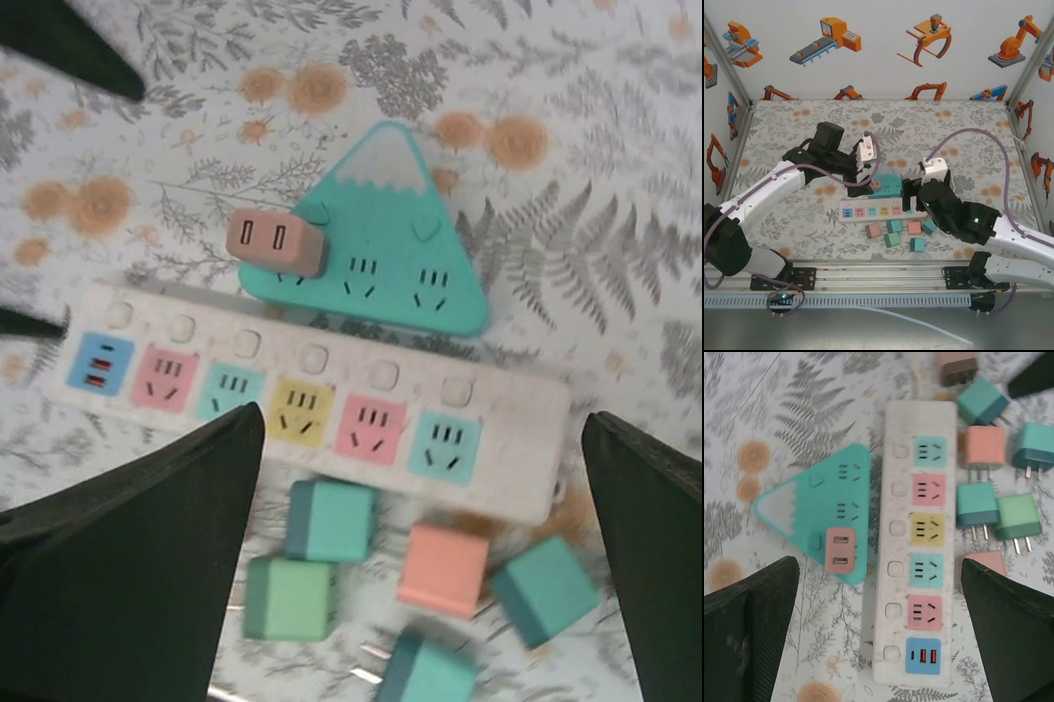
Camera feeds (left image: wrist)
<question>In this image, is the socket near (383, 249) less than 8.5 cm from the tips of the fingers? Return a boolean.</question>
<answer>false</answer>
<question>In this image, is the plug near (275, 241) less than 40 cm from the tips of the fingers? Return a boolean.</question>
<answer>true</answer>
